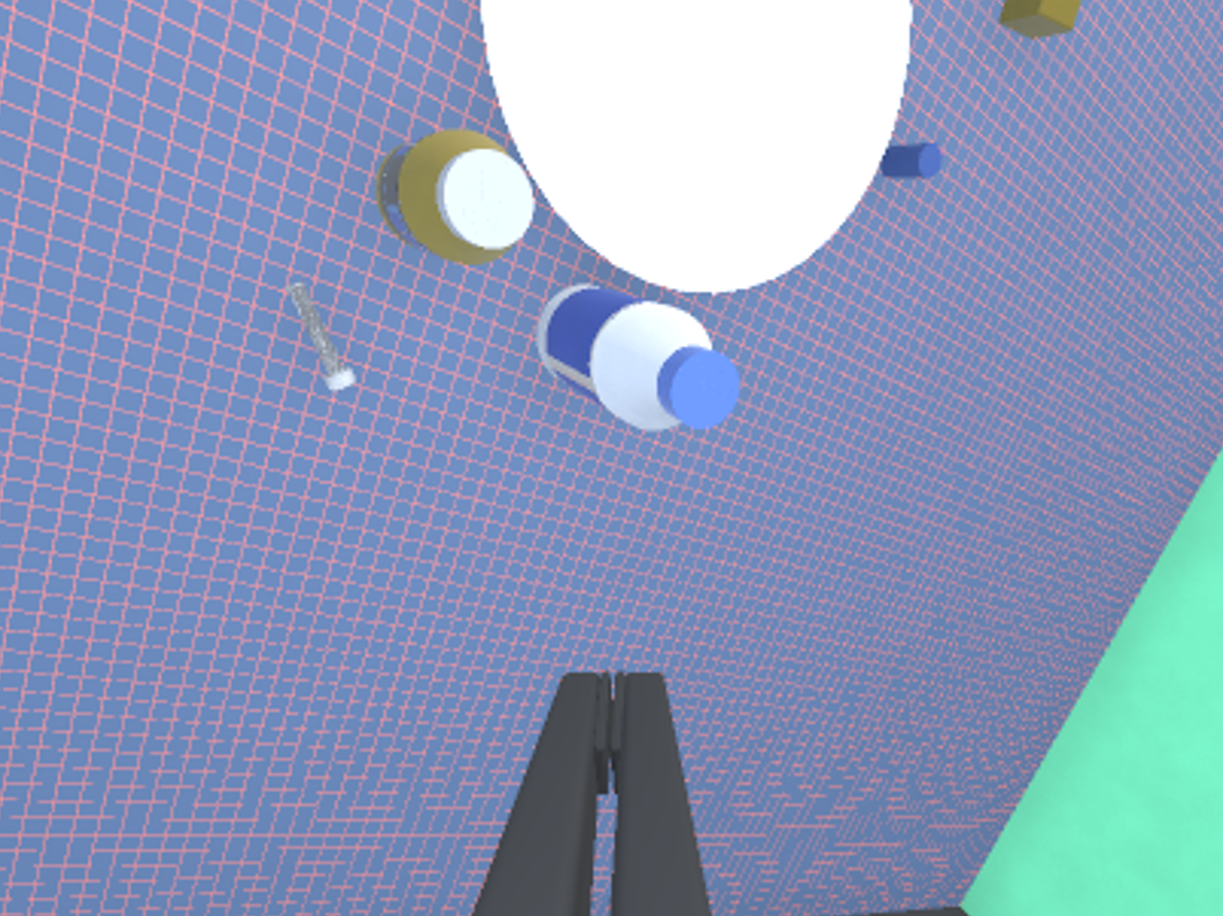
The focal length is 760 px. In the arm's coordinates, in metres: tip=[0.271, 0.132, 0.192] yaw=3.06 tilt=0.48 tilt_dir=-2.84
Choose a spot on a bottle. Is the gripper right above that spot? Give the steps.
Bottle: pixel (463, 196)
Going straight down, the gripper lands at: (392, 383)
Gap right in the image ≈ 0.020 m
Gap up in the image ≈ 0.082 m
Image right, in the arm's axes = (cos(yaw), sin(yaw)) = (cos(3.06), sin(3.06)) = (-0.997, 0.082)
Image up, in the arm's axes = (-sin(yaw), cos(yaw)) = (-0.082, -0.997)
Move = gap right × image right + gap up × image up = 0.020 × (-0.997, 0.082) + 0.082 × (-0.082, -0.997) = (-0.027, -0.080) m
Goal = tip + move = (0.271, 0.132) + (-0.027, -0.080) = (0.244, 0.052) m
Distance to move = √((-0.027)² + (-0.080)²) = 0.084 m
Lined up (within 0.02 m)? 0.084 ≥ 0.02, so no
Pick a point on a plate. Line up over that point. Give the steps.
Plate: pixel (701, 111)
Going straight down, the gripper lands at: (392, 383)
Gap right in the image ≈ 0.166 m
Gap up in the image ≈ 0.119 m
Image right, in the arm's axes = (cos(yaw), sin(yaw)) = (cos(3.06), sin(3.06)) = (-0.997, 0.082)
Image up, in the arm's axes = (-sin(yaw), cos(yaw)) = (-0.082, -0.997)
Move = gap right × image right + gap up × image up = 0.166 × (-0.997, 0.082) + 0.119 × (-0.082, -0.997) = (-0.175, -0.105) m
Goal = tip + move = (0.271, 0.132) + (-0.175, -0.105) = (0.096, 0.027) m
Distance to move = √((-0.175)² + (-0.105)²) = 0.204 m
Lined up already (within 0.02 m)? 0.204 ≥ 0.02, so no
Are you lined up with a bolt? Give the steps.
Bolt: pixel (320, 339)
Going straight down, the gripper lands at: (392, 383)
Gap right in the image ≈ -0.028 m
Gap up in the image ≈ 0.025 m
Image right, in the arm's axes = (cos(yaw), sin(yaw)) = (cos(3.06), sin(3.06)) = (-0.997, 0.082)
Image up, in the arm's axes = (-sin(yaw), cos(yaw)) = (-0.082, -0.997)
Move = gap right × image right + gap up × image up = -0.028 × (-0.997, 0.082) + 0.025 × (-0.082, -0.997) = (0.026, -0.027) m
Goal = tip + move = (0.271, 0.132) + (0.026, -0.027) = (0.297, 0.105) m
Distance to move = √(0.026² + (-0.027)²) = 0.037 m
Lined up (within 0.02 m)? 0.037 ≥ 0.02, so no
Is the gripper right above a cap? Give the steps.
Cap: pixel (911, 162)
Going straight down, the gripper lands at: (392, 383)
Gap right in the image ≈ 0.285 m
Gap up in the image ≈ 0.097 m
Image right, in the arm's axes = (cos(yaw), sin(yaw)) = (cos(3.06), sin(3.06)) = (-0.997, 0.082)
Image up, in the arm's axes = (-sin(yaw), cos(yaw)) = (-0.082, -0.997)
Move = gap right × image right + gap up × image up = 0.285 × (-0.997, 0.082) + 0.097 × (-0.082, -0.997) = (-0.292, -0.073) m
Goal = tip + move = (0.271, 0.132) + (-0.292, -0.073) = (-0.021, 0.059) m
Distance to move = √((-0.292)² + (-0.073)²) = 0.301 m
Lined up (within 0.02 m)? 0.301 ≥ 0.02, so no
